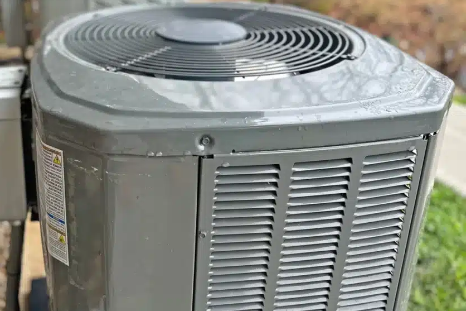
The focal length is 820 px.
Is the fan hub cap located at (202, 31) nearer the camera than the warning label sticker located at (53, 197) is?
No
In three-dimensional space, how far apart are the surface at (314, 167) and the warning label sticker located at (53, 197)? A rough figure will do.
0.4 m
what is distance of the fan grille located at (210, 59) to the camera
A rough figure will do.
1.5 m
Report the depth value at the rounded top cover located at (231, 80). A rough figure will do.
1.4 m
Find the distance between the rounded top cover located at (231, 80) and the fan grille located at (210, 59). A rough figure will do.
0.1 m
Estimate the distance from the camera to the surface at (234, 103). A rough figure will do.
1.3 m
